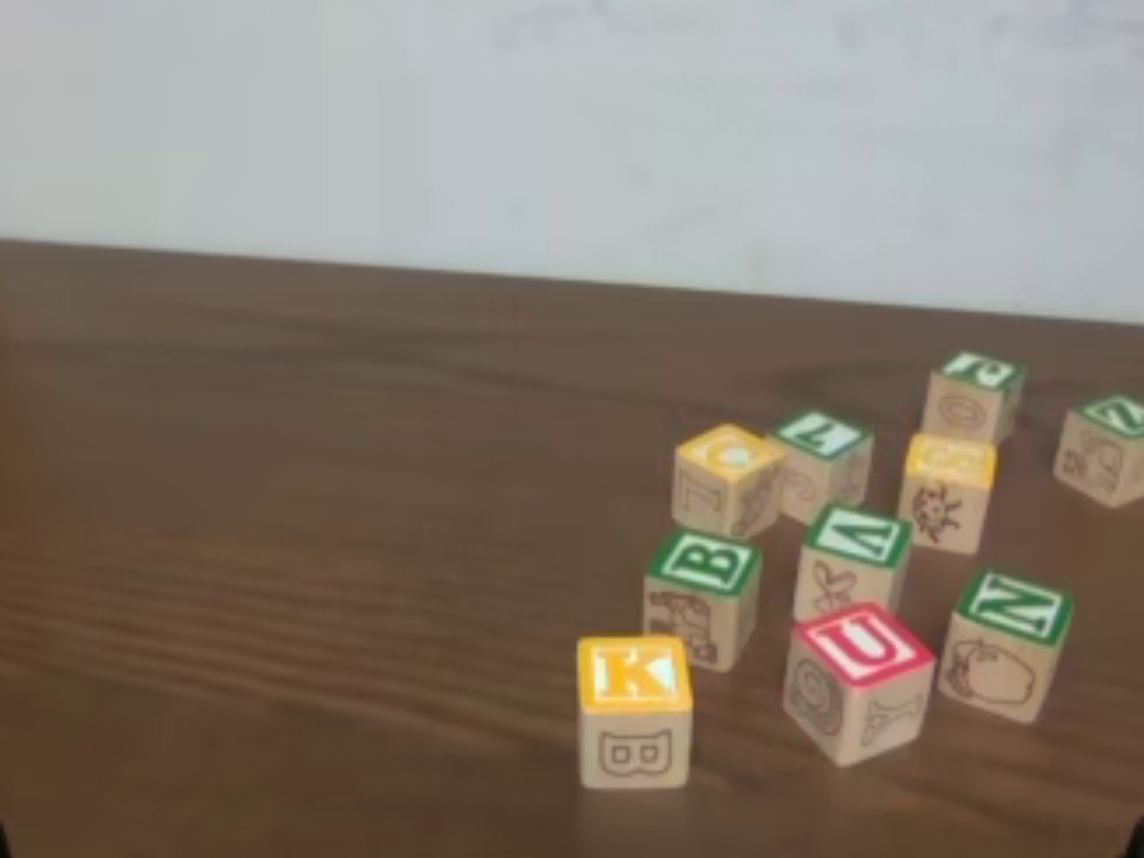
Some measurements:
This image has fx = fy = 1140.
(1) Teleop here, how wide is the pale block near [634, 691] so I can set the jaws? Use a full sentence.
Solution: The pale block near [634, 691] has a width of 2.9 centimetres.
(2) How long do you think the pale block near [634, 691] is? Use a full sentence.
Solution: In the real world, the longest dimension of the pale block near [634, 691] is about 4.1 centimetres.
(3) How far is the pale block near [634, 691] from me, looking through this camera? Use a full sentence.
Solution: The z-distance from the camera to the pale block near [634, 691] is 30.6 centimetres.
